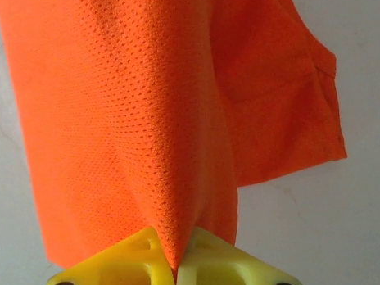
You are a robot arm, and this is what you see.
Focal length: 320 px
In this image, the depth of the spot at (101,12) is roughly 9.2cm.
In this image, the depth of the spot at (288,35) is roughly 22.5cm.
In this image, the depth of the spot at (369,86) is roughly 24.3cm.
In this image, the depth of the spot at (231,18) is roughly 21.9cm.
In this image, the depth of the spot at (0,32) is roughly 21.6cm.
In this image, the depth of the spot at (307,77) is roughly 23.5cm.
